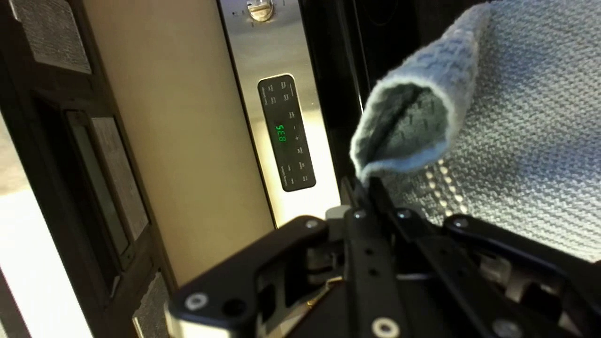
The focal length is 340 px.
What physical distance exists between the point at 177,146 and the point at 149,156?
63 mm

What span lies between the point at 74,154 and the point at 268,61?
0.384 meters

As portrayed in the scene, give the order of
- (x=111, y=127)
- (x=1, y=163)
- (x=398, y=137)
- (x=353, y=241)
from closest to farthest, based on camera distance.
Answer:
(x=353, y=241), (x=398, y=137), (x=1, y=163), (x=111, y=127)

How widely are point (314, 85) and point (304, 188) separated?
220 millimetres

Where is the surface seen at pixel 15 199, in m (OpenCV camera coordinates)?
(-0.317, 0.033, 0.382)

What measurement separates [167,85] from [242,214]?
0.329 metres

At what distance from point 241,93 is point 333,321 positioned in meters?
0.670

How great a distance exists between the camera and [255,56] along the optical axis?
0.691 metres

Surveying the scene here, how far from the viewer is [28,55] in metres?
0.444

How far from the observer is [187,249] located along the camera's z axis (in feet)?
2.617

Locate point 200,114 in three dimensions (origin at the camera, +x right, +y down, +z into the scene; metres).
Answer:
(-0.225, -0.121, 0.757)

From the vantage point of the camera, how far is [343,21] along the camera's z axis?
0.739 m

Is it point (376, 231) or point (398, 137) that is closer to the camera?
point (376, 231)

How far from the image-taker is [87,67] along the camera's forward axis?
619 millimetres

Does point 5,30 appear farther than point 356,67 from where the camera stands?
No

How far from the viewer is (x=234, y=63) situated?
695 mm

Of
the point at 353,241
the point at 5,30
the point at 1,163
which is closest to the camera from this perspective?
the point at 353,241

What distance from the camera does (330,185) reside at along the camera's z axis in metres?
0.753

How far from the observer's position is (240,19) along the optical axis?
2.221 feet

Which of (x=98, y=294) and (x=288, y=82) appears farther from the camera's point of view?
(x=288, y=82)

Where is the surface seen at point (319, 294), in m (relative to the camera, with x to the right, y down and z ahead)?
(0.006, 0.045, 0.123)

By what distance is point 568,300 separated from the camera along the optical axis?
9.4 cm

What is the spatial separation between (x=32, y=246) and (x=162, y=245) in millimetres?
387
